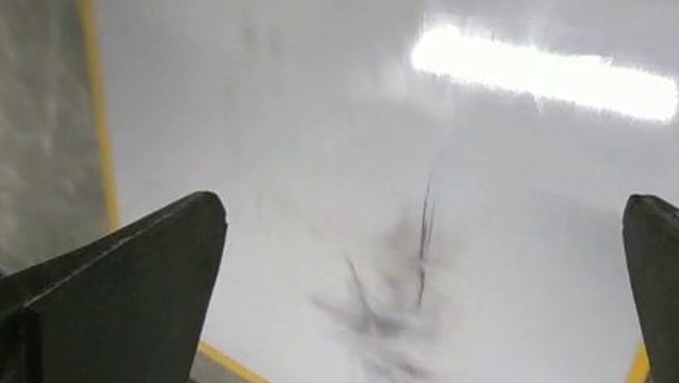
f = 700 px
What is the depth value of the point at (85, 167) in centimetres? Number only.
40.8
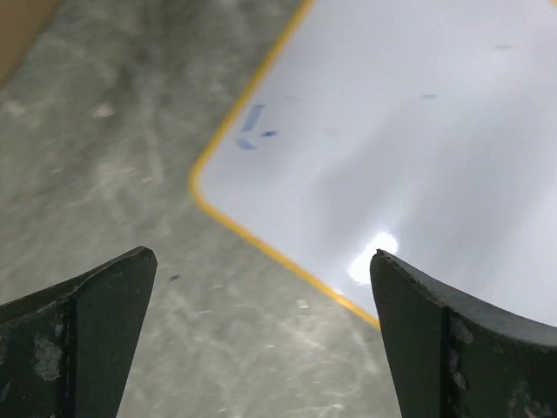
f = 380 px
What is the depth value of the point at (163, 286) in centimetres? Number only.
31.6
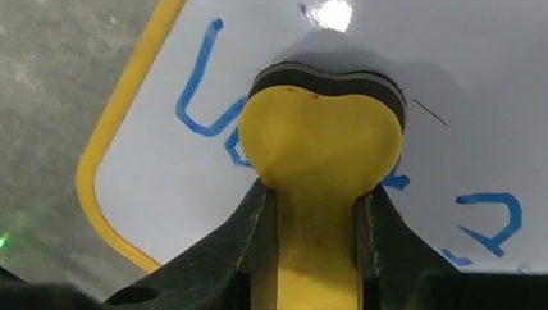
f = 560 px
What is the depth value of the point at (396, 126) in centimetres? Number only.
11.9
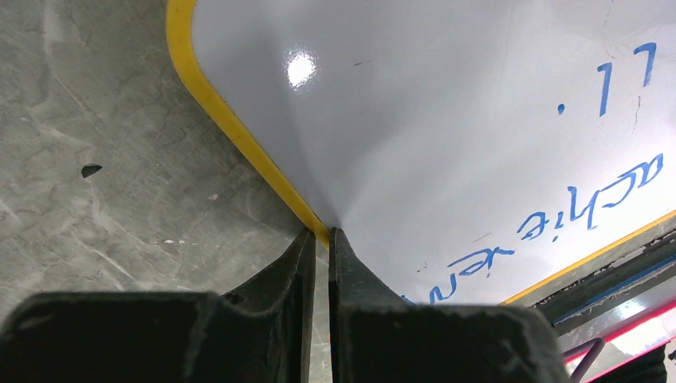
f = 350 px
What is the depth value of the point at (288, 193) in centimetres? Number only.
12.8
